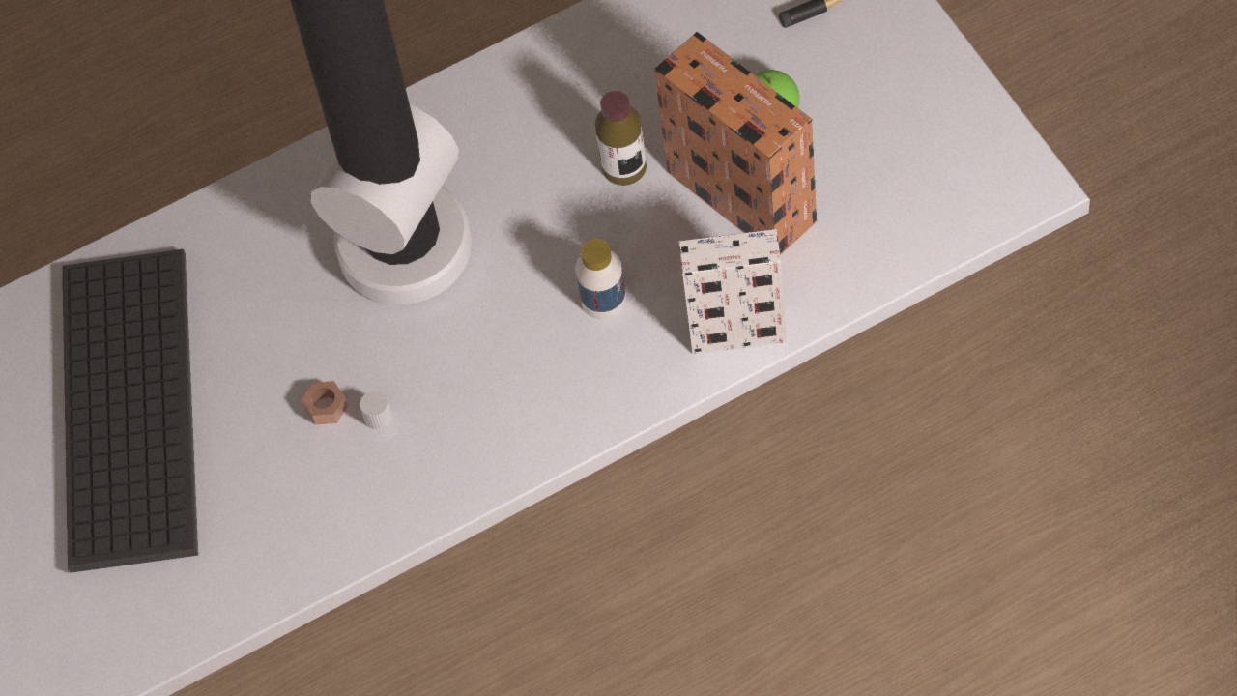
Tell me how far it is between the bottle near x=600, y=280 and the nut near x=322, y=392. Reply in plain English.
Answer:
Straight-line distance, the bottle near x=600, y=280 to the nut near x=322, y=392: 0.31 m.
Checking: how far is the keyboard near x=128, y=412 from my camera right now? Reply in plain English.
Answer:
Relative to the camera, the keyboard near x=128, y=412 sits at a depth of 3.04 m.
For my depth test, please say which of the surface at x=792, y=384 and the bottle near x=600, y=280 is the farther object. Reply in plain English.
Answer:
Between the surface at x=792, y=384 and the bottle near x=600, y=280, the one lying at greater depth is the surface at x=792, y=384.
